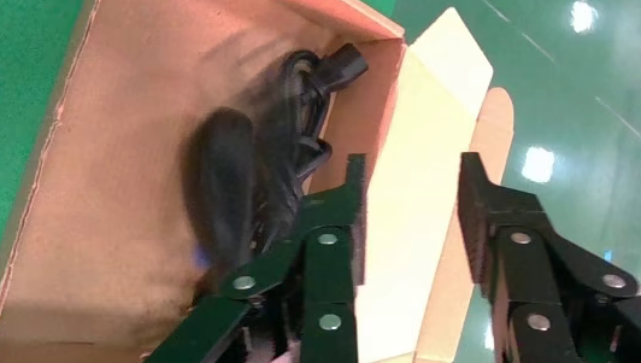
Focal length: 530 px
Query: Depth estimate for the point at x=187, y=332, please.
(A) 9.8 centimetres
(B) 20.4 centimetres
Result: A
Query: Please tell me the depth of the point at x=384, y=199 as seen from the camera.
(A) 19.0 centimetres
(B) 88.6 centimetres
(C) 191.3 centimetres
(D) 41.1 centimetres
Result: D
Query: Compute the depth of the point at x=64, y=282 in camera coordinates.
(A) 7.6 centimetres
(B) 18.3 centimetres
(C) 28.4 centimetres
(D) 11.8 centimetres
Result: C
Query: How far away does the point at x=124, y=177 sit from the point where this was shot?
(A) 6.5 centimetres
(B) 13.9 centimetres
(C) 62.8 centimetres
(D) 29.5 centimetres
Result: D
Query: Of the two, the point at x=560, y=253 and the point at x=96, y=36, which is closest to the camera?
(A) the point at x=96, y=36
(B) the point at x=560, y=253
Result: B
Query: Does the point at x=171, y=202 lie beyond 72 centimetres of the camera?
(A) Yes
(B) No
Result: B
